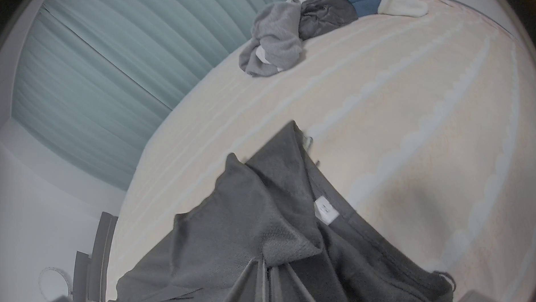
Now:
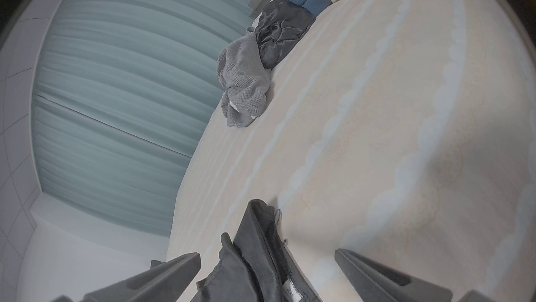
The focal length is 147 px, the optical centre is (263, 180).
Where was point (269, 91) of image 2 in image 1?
[302, 54]
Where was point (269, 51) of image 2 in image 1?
[309, 24]
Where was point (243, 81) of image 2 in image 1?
[284, 34]
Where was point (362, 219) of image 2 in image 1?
[396, 146]
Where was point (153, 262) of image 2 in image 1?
[104, 215]
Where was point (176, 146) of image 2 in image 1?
[161, 94]
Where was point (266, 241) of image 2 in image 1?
[300, 157]
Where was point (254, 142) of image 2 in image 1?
[277, 88]
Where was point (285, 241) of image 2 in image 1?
[317, 162]
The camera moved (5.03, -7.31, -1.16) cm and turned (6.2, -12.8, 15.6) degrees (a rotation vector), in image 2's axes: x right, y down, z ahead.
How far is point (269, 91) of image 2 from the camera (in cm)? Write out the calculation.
Match in image 1: (302, 54)
Lens distortion: too large to triangulate
Estimated depth ~ 26.6 cm
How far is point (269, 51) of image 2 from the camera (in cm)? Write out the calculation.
Match in image 1: (309, 24)
Lens distortion: too large to triangulate
Estimated depth ~ 26.9 cm
